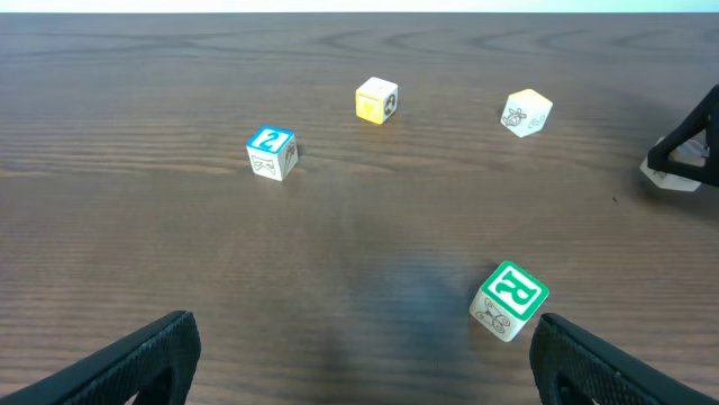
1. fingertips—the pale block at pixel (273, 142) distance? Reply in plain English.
It measures 22.2 cm.
